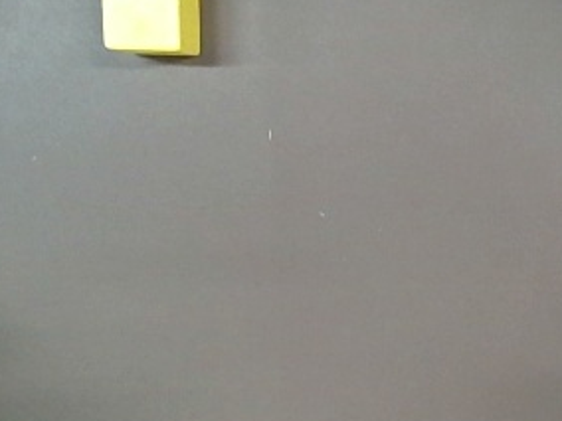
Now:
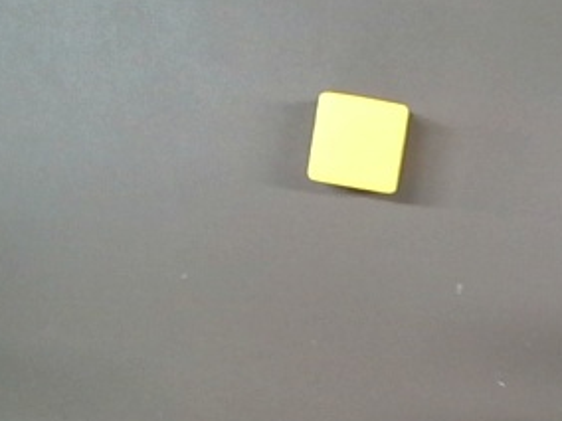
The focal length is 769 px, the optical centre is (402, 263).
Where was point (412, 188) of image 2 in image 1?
[214, 51]
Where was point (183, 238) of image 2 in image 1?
[26, 124]
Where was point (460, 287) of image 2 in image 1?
[270, 133]
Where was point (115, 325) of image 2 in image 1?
out of view
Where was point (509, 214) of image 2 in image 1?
[301, 61]
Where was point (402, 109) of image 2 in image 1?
out of view
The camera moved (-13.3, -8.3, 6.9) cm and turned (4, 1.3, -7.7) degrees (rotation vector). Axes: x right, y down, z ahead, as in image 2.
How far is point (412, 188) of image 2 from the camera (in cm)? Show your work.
Match in image 1: (214, 51)
Lens distortion: small
With the camera's turn undone = (214, 51) rotated by (-4, -1.3, 7.7) degrees = (225, 83)
Disparity in x = 225 - 412 = -187 px
Pixels from centre = 225 - 402 = -177 px
Depth = (focal length * move right - pixels from centre * move ahead) / disparity = (769 * (-13.3) - (-177) * 6.9) / (-187) = (-10227.7 - (-1221.3)) / (-187) = -9006.4 / (-187) = 48.2 cm
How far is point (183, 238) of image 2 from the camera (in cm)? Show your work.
Match in image 1: (26, 124)
Lens distortion: small
With the camera's turn undone = (26, 124) rotated by (-4, -1.3, 7.7) degrees = (28, 127)
Disparity in x = 28 - 183 = -155 px
Pixels from centre = 28 - 402 = -374 px
Depth = (focal length * move right - pixels from centre * move ahead) / disparity = (769 * (-13.3) - (-374) * 6.9) / (-155) = (-10227.7 - (-2580.6)) / (-155) = -7647.1 / (-155) = 49.3 cm
